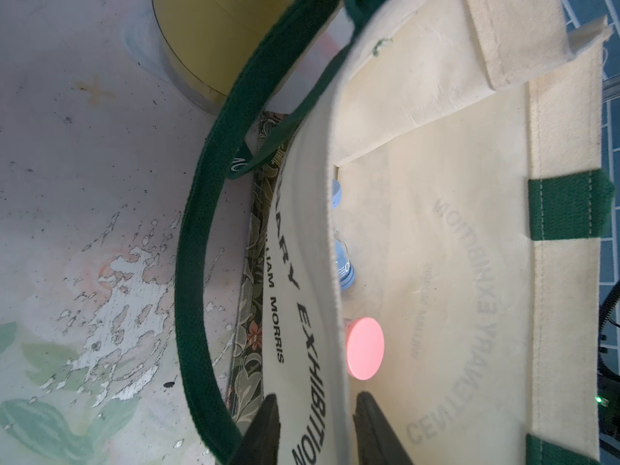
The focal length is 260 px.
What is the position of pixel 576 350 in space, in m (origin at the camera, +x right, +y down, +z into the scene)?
(0.169, 0.070, 0.155)

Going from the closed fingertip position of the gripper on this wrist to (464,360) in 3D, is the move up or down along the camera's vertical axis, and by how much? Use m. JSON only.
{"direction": "down", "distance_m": 0.043}

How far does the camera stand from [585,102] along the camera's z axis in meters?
0.133

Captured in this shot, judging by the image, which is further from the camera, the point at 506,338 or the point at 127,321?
the point at 127,321

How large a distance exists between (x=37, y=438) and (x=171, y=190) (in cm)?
18.6

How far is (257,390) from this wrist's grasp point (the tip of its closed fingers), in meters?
0.187

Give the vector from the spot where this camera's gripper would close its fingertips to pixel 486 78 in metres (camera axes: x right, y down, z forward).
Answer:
(0.087, -0.128, 0.040)

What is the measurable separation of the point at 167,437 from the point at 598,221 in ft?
1.117

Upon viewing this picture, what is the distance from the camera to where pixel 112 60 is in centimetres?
22.4

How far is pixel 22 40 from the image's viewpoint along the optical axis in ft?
0.651

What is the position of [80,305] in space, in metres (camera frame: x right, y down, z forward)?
(-0.169, 0.051, 0.199)

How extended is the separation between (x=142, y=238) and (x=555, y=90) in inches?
11.47

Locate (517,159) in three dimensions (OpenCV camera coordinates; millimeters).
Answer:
(132, -43, 160)

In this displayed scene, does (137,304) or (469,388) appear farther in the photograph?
(137,304)

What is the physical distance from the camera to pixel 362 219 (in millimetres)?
275

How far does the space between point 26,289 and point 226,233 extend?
0.454ft

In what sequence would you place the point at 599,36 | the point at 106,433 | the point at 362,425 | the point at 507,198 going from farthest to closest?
the point at 106,433 → the point at 507,198 → the point at 599,36 → the point at 362,425

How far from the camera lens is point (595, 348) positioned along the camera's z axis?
15.1 centimetres

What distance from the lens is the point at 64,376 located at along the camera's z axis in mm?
191

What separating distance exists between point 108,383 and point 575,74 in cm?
35.0

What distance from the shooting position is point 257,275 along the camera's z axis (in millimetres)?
265

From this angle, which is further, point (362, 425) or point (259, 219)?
point (259, 219)

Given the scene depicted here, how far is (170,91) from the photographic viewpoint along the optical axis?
242 millimetres

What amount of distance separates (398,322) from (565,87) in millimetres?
202

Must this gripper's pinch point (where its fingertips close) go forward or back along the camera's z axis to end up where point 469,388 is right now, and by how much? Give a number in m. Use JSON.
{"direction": "forward", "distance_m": 0.099}

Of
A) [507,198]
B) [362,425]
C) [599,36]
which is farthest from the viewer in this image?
[507,198]

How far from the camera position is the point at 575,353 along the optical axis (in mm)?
155
